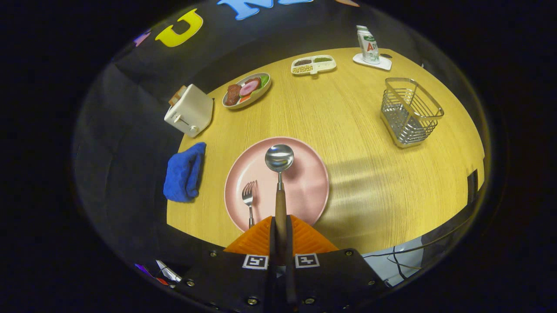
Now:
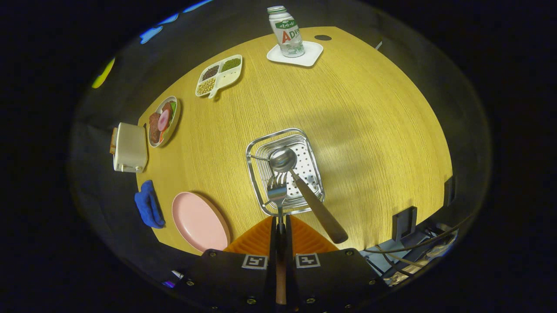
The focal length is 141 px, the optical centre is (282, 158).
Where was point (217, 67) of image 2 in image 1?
[309, 60]
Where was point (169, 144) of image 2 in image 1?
[246, 109]
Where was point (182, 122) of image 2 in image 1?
[272, 91]
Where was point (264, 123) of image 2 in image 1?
[368, 95]
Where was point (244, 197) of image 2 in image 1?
[356, 150]
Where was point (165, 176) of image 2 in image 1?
[230, 137]
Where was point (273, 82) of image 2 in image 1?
[364, 74]
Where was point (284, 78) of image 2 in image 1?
[372, 74]
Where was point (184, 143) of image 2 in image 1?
[274, 105]
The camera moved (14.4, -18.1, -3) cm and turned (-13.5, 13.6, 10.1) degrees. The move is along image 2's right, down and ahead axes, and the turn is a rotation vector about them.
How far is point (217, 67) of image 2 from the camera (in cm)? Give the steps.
Match in image 1: (309, 60)
Lens distortion: too large to triangulate
Depth by eye ≈ 32.4 cm
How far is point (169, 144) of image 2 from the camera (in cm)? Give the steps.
Match in image 1: (246, 109)
Lens distortion: too large to triangulate
Depth by eye ≈ 34.4 cm
